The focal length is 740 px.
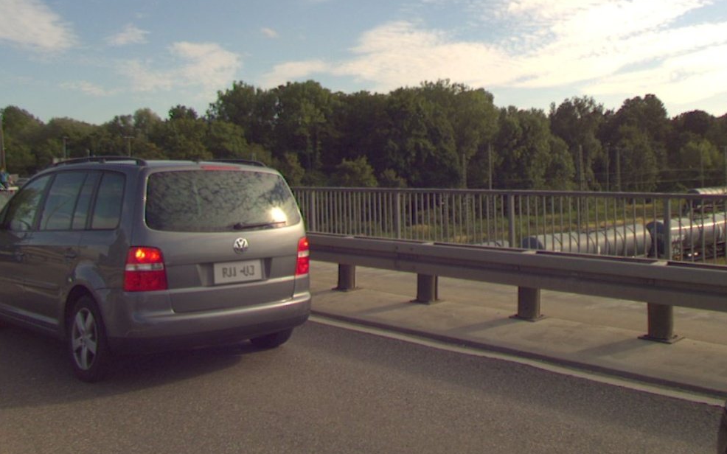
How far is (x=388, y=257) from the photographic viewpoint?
7.89 m

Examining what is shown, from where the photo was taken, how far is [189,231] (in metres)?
5.41

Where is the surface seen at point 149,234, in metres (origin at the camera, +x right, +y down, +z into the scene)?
(-1.47, 0.04, 5.25)

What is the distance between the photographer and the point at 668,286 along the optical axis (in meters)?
54.5

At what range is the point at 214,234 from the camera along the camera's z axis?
5.58 metres

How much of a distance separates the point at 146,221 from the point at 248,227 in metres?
0.71

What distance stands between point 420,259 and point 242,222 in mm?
2434

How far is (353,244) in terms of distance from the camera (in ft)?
27.0

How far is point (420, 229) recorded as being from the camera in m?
11.5

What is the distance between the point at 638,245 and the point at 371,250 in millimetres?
3423

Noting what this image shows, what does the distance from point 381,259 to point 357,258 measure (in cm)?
40

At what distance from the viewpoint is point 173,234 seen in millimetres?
5287

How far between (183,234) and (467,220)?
6.27 metres

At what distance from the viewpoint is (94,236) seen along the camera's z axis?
5.46m

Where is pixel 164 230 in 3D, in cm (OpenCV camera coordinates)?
(-137, 1, 527)

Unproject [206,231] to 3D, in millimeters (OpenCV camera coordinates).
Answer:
(-1128, 19, 5460)

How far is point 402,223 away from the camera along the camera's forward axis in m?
11.9
